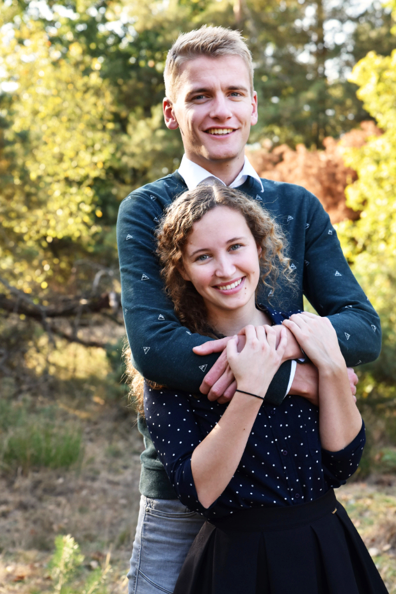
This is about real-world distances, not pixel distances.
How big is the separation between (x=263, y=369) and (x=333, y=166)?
36.0ft

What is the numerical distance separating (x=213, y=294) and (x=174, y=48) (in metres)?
0.81

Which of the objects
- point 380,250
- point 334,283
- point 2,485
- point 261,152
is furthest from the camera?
point 261,152

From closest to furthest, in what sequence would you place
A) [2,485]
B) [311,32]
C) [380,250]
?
[2,485]
[380,250]
[311,32]

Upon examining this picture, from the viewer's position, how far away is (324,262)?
180cm

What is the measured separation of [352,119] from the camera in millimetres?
17338

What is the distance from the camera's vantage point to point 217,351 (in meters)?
1.50

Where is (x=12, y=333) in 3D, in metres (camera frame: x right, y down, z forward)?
(-2.27, 0.45, 7.36)

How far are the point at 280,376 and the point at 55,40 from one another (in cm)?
1557

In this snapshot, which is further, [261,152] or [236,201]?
[261,152]

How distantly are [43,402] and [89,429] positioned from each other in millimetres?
677

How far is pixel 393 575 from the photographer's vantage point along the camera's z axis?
11.6 feet

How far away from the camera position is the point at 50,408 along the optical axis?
6.39 meters

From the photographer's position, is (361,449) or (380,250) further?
(380,250)

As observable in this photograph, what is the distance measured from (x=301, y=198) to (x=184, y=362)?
2.35ft

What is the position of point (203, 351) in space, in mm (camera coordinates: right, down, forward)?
(14, 134, 1478)

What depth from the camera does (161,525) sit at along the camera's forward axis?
1.74 m

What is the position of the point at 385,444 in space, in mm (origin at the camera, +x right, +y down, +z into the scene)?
(1853, 1457, 5881)

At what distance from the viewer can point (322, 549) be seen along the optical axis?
1466mm

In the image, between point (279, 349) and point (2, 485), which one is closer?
point (279, 349)

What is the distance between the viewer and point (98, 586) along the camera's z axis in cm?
299

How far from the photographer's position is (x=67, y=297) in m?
7.78

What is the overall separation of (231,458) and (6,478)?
431 cm
